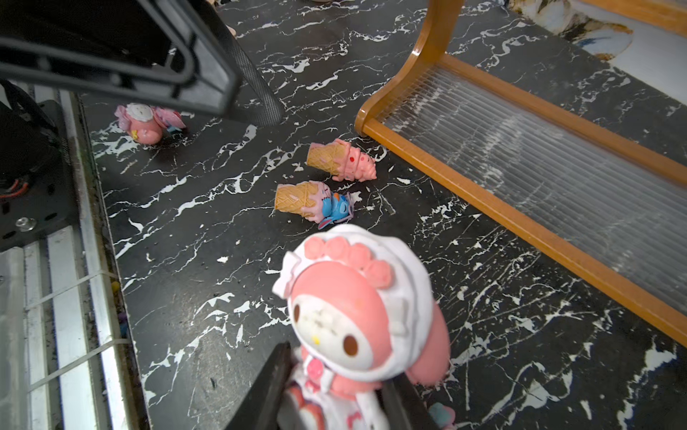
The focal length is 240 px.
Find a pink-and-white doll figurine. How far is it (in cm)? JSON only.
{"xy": [354, 285], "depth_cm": 6.8}
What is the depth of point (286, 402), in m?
0.07
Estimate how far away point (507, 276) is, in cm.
22.5
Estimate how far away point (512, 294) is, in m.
0.22
